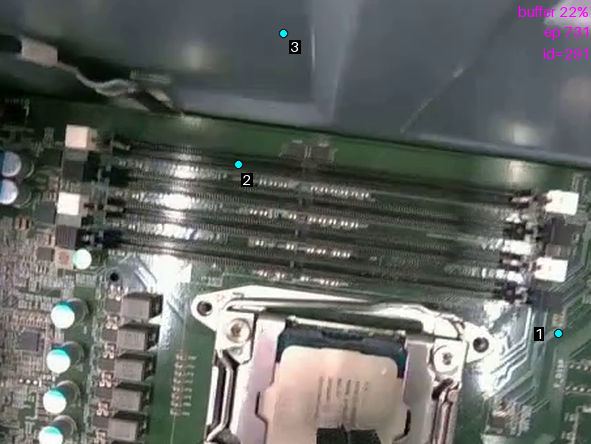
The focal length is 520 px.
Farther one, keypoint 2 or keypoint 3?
Keypoint 2.
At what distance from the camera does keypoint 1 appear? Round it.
17 cm.
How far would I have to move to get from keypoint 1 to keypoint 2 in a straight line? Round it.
13 cm.
